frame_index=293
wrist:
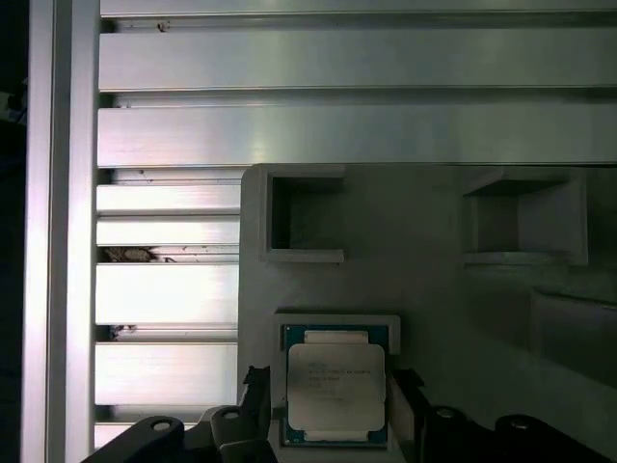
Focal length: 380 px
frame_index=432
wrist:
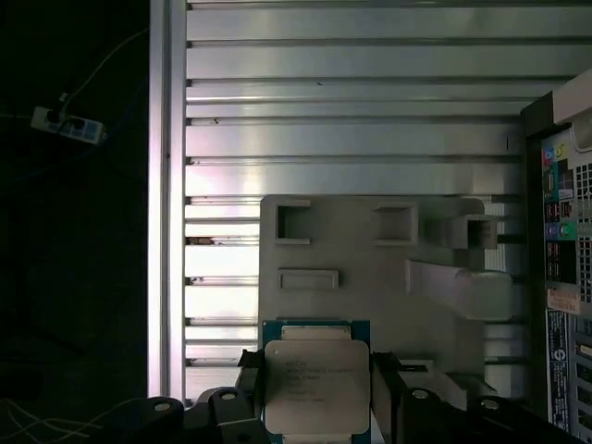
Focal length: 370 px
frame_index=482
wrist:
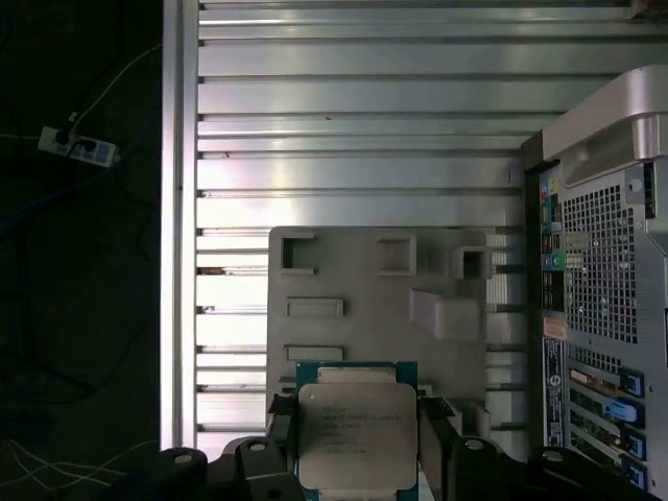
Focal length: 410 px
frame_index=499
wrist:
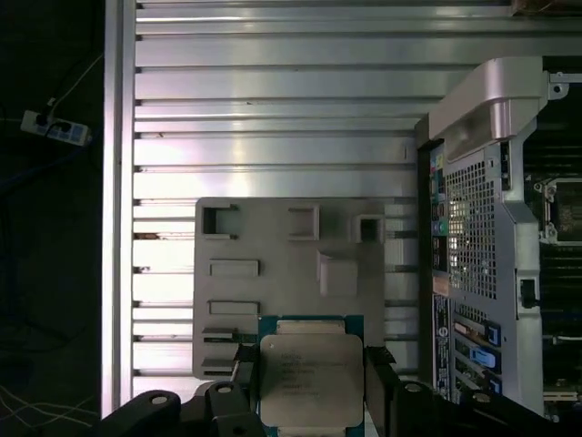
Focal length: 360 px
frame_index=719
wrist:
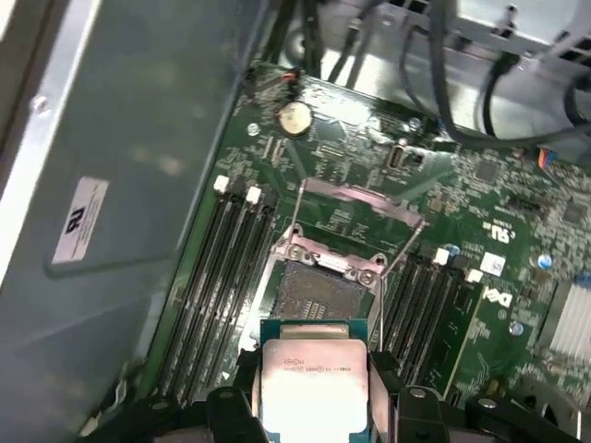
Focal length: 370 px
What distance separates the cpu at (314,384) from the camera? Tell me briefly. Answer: I'd say 0.141 meters.
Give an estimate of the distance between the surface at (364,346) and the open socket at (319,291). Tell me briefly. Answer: 0.084 meters
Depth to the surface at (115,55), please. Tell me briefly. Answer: 0.109 meters.
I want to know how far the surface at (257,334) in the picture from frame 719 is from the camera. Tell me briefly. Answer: About 0.231 meters.
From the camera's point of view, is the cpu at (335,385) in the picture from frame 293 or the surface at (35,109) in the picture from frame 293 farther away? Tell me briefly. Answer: The surface at (35,109) in the picture from frame 293 lies farther out.
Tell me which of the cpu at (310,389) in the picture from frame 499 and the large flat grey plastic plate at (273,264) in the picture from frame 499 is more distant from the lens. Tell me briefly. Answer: It's the large flat grey plastic plate.
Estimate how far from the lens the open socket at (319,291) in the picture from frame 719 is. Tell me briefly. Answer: The open socket at (319,291) in the picture from frame 719 sits about 0.228 meters away.
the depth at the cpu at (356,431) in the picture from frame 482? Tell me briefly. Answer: The camera is 0.143 meters from the cpu at (356,431) in the picture from frame 482.
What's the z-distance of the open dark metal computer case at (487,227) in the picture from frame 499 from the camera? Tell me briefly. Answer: Approximately 0.285 meters.
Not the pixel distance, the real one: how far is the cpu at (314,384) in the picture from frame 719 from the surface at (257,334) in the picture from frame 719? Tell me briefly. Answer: Best guess: 0.096 meters.
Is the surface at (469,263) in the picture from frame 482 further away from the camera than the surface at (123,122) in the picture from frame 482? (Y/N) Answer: N
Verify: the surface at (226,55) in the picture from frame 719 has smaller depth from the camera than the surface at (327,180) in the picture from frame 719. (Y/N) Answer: Y
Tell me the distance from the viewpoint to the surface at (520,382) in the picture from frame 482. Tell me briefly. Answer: Close to 0.415 meters.
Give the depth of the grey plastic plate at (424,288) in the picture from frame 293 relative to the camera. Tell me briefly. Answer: The depth is 0.183 meters.
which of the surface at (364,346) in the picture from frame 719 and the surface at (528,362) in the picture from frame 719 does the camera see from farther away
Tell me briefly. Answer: The surface at (528,362) in the picture from frame 719 is the more distant one.
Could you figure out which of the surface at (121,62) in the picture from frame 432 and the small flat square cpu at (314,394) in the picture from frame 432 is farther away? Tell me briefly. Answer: The surface at (121,62) in the picture from frame 432 lies farther out.
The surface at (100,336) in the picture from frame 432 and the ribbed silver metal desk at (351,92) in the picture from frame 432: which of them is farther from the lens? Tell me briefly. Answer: The more distant is the surface at (100,336) in the picture from frame 432.
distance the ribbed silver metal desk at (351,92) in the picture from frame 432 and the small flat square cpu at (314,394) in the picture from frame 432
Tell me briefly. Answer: About 0.304 meters.
